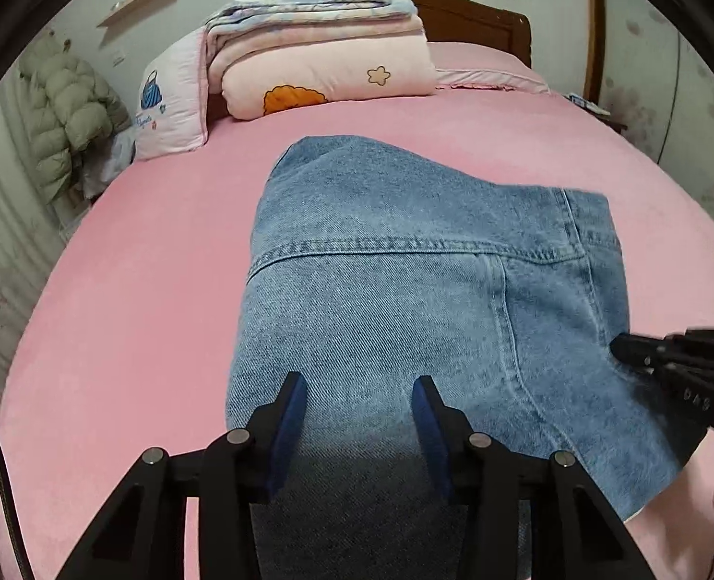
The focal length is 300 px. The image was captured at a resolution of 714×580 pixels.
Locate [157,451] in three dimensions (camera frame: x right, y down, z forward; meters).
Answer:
(-0.059, 0.046, 0.063)

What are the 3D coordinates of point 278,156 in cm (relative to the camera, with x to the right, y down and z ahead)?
(-14.9, -25.6, 50.9)

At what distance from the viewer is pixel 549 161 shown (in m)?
0.443

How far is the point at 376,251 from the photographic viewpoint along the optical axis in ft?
0.537

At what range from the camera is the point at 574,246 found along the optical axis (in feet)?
0.597

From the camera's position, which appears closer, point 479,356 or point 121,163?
point 479,356

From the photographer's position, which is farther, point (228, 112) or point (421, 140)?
point (228, 112)

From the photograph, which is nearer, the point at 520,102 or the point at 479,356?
the point at 479,356

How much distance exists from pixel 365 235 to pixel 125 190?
792 millimetres

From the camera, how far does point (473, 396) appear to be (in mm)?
136

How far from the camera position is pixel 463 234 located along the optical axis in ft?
0.590

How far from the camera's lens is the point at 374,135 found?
1.728ft

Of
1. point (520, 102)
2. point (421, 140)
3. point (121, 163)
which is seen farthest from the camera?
point (121, 163)

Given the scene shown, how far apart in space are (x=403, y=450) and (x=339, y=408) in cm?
3.3

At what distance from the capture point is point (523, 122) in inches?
23.58

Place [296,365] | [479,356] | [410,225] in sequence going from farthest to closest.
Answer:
[410,225], [479,356], [296,365]

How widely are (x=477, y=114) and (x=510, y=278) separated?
66.9 cm

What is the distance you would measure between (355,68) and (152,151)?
65.1cm

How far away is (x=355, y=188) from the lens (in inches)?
7.54

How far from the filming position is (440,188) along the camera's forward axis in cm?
19.8

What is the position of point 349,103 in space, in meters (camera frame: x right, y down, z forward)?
(-0.020, -0.525, 0.711)

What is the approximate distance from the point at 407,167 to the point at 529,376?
0.164 m

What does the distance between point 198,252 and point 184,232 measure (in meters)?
0.074
